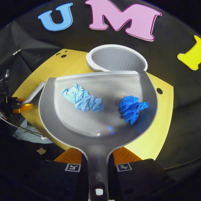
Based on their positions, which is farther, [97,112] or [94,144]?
[97,112]

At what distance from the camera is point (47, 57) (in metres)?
0.741

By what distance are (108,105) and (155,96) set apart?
8.8cm

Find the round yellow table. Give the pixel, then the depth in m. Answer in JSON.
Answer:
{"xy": [162, 122], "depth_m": 0.389}

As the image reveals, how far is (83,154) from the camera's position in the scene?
0.093 metres

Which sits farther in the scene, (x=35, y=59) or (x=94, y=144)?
(x=35, y=59)

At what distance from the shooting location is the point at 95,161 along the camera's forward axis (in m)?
0.082

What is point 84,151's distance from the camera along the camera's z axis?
0.100 meters

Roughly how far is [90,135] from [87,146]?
30 mm

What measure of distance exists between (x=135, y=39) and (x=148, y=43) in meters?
0.074

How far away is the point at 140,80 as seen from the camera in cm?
17.3

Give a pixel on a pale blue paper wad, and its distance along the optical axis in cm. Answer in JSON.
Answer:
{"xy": [83, 98], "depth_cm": 17.1}

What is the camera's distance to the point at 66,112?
0.541ft

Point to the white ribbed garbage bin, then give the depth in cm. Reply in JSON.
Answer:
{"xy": [115, 58], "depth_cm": 34.5}

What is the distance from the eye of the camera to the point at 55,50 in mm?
695

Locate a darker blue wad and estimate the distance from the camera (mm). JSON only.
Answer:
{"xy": [131, 108], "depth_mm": 152}

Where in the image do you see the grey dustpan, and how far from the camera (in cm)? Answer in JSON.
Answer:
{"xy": [98, 122], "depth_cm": 15.5}

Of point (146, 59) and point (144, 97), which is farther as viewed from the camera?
point (146, 59)

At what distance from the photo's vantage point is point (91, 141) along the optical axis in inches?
4.99

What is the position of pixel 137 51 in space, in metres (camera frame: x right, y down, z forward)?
(0.225, -0.332, 0.427)

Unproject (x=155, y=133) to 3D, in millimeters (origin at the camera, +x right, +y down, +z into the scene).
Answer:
(281, 187, 365)

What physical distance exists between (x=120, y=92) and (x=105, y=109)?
0.155 ft
